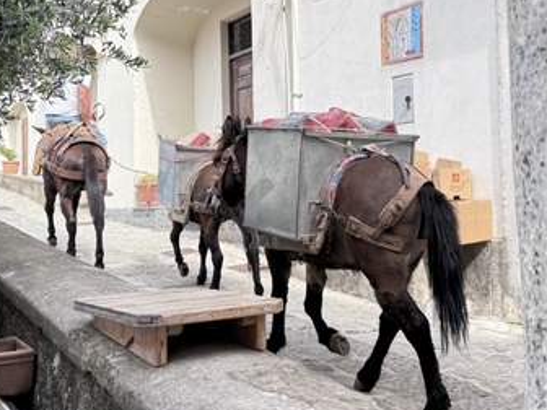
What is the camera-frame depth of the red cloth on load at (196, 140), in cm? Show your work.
Edge pixels: (175, 142), (213, 142)
Physical size across the line of sight ≈ 40.2 cm
Size in the image = 213 - 175 = 38 px
Focal length ≈ 690 px
Distance = focal length × physical size / size in the image = 690 × 40.2 / 38 = 729.9 cm
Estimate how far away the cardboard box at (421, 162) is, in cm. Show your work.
Edge pixels: (415, 150), (430, 179)
Physical size across the line of sight ≈ 31.2 cm
Size in the image = √((430 - 415)² + (179 - 150)²) = 33 px
Distance = focal length × physical size / size in the image = 690 × 31.2 / 33 = 652.4 cm
